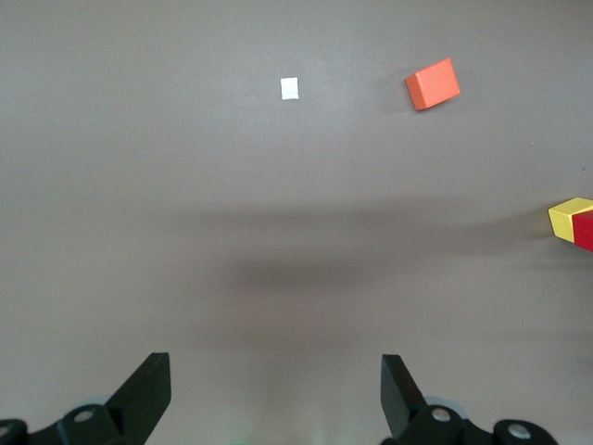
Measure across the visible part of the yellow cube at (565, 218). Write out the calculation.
Physical span ≈ 6.5 cm
Edges: (556, 235), (577, 197)
Apparent span = √((577 - 556)² + (235 - 197)²) = 43 px
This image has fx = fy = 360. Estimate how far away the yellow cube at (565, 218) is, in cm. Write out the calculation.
Distance = focal length × physical span / apparent span = 360 × 6.5 / 43 = 54.4 cm
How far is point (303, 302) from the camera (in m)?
0.60
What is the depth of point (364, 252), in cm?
58.4
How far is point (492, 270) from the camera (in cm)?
59.1
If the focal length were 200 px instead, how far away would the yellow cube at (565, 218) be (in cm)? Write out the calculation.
Distance = focal length × physical span / apparent span = 200 × 6.5 / 43 = 30.2 cm
